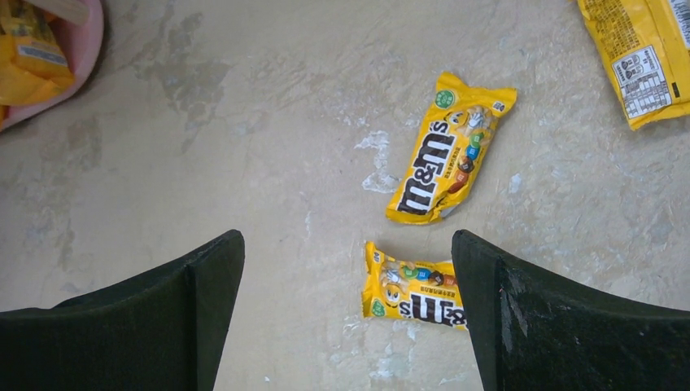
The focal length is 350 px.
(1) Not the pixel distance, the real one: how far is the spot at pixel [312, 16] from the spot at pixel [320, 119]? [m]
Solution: 0.110 metres
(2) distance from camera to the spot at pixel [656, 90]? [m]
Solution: 0.227 metres
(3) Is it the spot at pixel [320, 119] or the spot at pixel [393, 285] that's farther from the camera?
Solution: the spot at pixel [320, 119]
